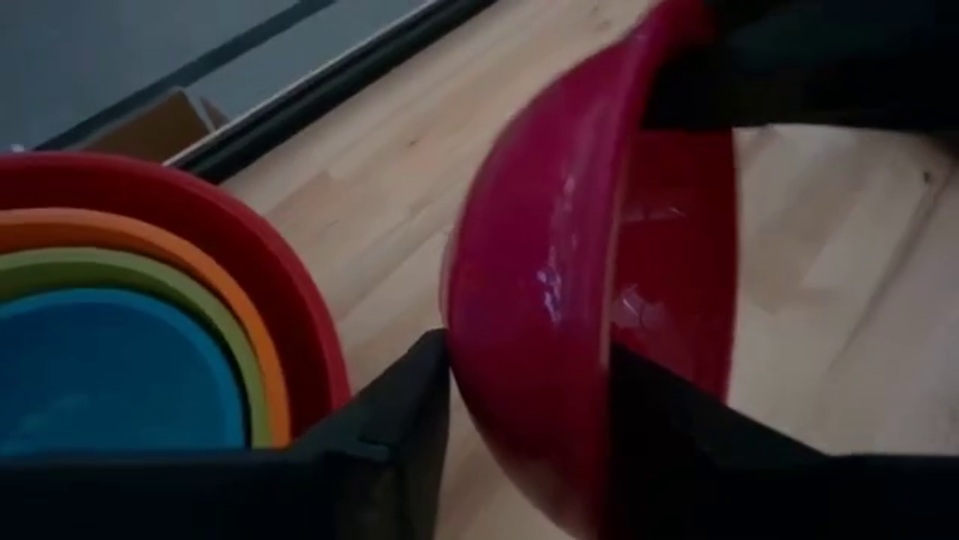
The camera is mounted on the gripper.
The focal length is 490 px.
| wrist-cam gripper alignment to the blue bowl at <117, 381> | left 182 millimeters / down 69 millimeters |
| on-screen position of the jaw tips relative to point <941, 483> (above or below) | above |
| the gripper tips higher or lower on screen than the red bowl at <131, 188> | lower |
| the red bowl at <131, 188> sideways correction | left 170 millimeters |
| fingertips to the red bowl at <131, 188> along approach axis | 120 millimeters |
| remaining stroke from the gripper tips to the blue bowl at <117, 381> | 97 millimeters |
